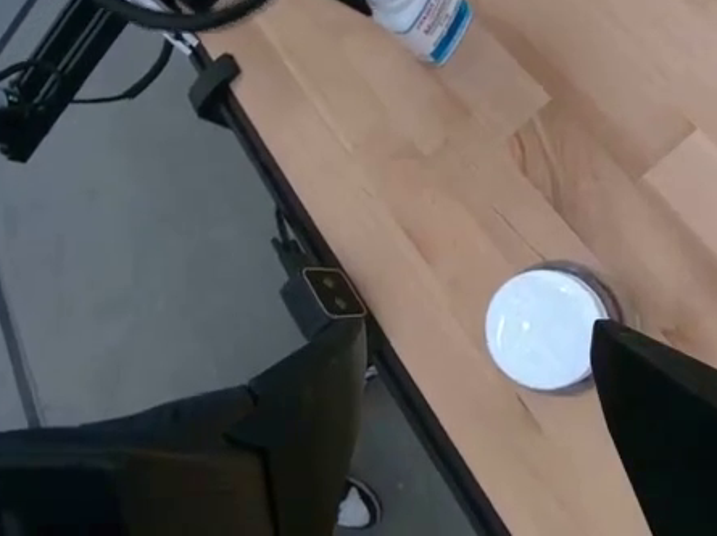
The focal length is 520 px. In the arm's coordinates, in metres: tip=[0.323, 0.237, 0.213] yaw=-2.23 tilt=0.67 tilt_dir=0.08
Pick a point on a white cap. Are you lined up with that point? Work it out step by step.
White cap: pixel (545, 309)
Going straight down, the gripper lands at: (630, 321)
Gap right in the image: about -0.018 m
Gap up in the image: about 0.006 m
Image right, in the arm's axes = (cos(yaw), sin(yaw)) = (cos(-2.23), sin(-2.23)) = (-0.612, -0.790)
Image up, in the arm's axes = (-sin(yaw), cos(yaw)) = (0.790, -0.612)
Move = gap right * image right + gap up * image up = -0.018 * (-0.612, -0.790) + 0.006 * (0.790, -0.612) = (0.016, 0.011) m
Goal = tip + move = (0.323, 0.237) + (0.016, 0.011) = (0.339, 0.248) m
Distance to move = sqrt(0.016^2 + 0.011^2) = 0.019 m
Lined up (within 0.02 m)? 0.019 < 0.02, so yes
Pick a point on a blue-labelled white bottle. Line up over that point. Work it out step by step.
Blue-labelled white bottle: pixel (419, 5)
Going straight down, the gripper lands at: (630, 321)
Gap right in the image: about -0.108 m
Gap up in the image: about 0.196 m
Image right, in the arm's axes = (cos(yaw), sin(yaw)) = (cos(-2.23), sin(-2.23)) = (-0.612, -0.790)
Image up, in the arm's axes = (-sin(yaw), cos(yaw)) = (0.790, -0.612)
Move = gap right * image right + gap up * image up = -0.108 * (-0.612, -0.790) + 0.196 * (0.790, -0.612) = (0.221, -0.035) m
Goal = tip + move = (0.323, 0.237) + (0.221, -0.035) = (0.544, 0.202) m
Distance to move = sqrt(0.221^2 + (-0.035)^2) = 0.224 m
Already lined up (within 0.02 m)? 0.224 >= 0.02, so no
